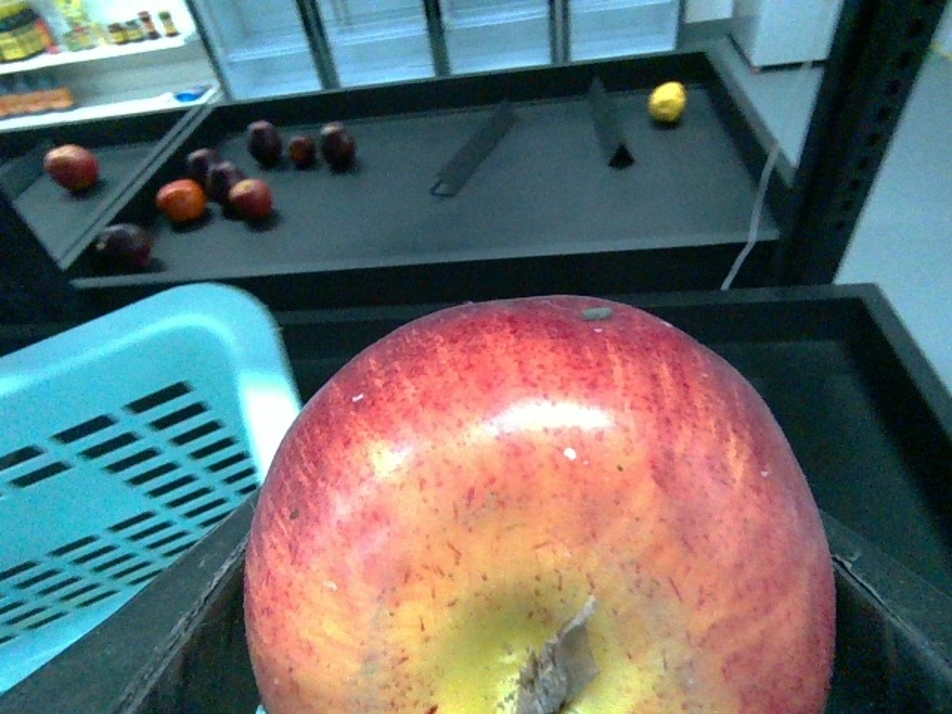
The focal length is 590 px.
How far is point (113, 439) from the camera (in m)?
0.246
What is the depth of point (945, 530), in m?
0.548
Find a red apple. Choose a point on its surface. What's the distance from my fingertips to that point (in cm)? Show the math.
Where the fingertips would meet: at (522, 497), depth ≈ 10.0 cm
Red apple: at (543, 521), depth ≈ 5.5 cm
Forward = object depth − fingertip depth = 5.5 − 10.0 = -4.5 cm
Right of the fingertips ≈ -0.2 cm
Down from the fingertips ≈ -0.8 cm
Straight-line distance = √(forward² + right² + down²) = √((-4.5)² + (-0.2)² + (-0.8)²) = 4.6 cm
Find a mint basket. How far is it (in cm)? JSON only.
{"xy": [134, 433], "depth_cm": 24.8}
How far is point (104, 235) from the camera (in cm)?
101.3
